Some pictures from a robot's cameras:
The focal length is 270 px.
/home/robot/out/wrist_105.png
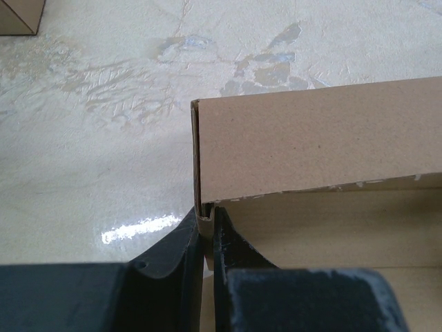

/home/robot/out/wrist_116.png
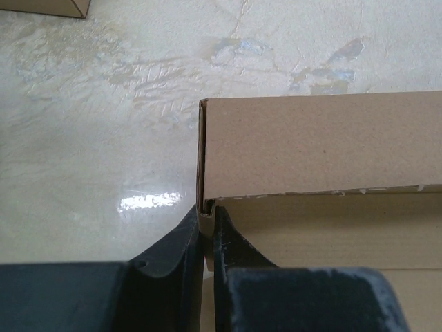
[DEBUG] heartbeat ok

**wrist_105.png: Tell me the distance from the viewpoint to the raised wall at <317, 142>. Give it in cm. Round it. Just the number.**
12

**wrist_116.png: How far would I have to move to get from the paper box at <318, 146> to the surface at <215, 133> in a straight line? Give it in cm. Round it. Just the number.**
4

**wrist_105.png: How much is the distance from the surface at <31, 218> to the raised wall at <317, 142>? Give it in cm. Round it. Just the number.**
20

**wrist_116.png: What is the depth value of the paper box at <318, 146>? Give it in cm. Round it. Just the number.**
10

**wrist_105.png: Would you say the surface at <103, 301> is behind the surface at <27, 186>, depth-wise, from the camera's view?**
No.

